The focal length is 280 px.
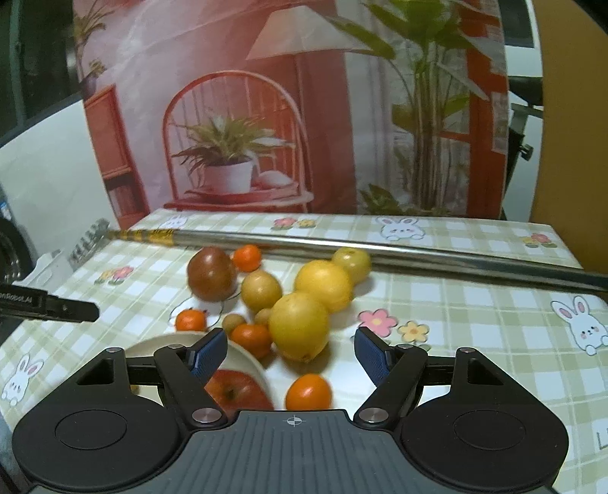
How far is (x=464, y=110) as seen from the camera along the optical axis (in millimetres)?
480

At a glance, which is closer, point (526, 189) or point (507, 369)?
point (507, 369)

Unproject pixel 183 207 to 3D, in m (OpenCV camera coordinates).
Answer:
(-0.335, -0.179, 0.822)

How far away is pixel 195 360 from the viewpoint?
10.0 centimetres

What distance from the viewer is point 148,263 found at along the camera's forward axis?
448 mm

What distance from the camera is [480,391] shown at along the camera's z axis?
5.7 cm

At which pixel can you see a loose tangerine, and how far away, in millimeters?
(309, 391), 191 millimeters

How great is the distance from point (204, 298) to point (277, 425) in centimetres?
28.5

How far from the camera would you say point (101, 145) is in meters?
0.738

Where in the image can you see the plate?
(171,340)

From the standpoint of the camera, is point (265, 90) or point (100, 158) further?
point (100, 158)

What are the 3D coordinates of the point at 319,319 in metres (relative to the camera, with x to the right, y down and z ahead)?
(0.023, 0.046, 0.238)

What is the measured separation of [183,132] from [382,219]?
571mm

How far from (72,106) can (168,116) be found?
82.1 centimetres

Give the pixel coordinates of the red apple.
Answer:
(238,390)

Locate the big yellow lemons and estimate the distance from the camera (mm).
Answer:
(300, 325), 231 mm

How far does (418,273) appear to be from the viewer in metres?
0.332

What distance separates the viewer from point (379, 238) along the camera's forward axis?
41.8 centimetres

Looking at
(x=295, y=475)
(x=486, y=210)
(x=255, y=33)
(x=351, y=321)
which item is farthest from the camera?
(x=486, y=210)

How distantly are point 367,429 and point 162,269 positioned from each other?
436 millimetres

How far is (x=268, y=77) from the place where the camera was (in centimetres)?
55.4
